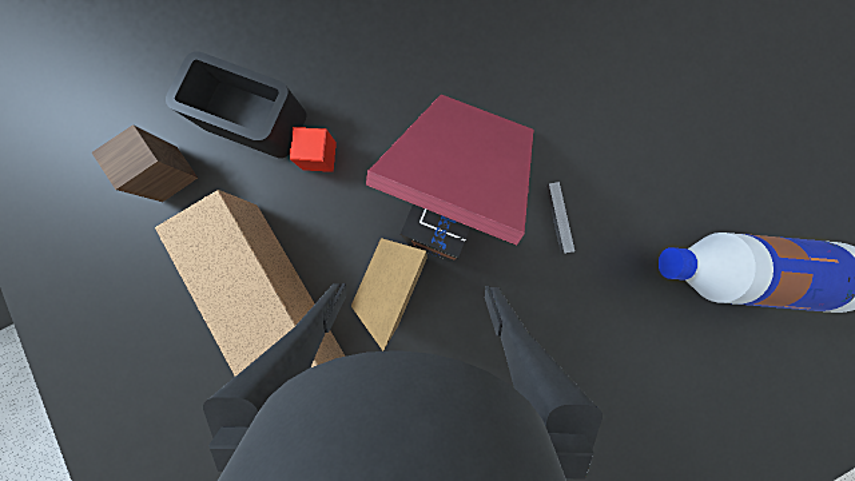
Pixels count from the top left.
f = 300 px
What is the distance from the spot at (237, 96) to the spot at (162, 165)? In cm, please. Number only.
11
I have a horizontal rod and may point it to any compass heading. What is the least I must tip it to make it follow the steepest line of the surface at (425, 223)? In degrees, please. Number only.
0
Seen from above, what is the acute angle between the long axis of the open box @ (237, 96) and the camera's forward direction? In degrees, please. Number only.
66
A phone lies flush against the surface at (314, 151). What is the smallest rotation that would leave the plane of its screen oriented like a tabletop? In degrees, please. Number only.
0
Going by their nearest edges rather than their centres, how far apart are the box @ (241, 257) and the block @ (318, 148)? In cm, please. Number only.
6
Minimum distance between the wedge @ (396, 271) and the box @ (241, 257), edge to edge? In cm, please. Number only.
3
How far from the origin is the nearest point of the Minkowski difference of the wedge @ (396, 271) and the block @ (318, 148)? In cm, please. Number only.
9
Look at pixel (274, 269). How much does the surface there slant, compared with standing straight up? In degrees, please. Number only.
0
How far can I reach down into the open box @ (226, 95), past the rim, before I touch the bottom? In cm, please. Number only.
4
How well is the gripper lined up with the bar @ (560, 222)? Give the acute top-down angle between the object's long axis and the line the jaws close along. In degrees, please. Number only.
79
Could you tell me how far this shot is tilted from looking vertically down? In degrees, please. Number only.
6
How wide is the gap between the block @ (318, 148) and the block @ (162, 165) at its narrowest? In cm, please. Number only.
12
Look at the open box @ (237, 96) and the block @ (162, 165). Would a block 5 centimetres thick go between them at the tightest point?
no
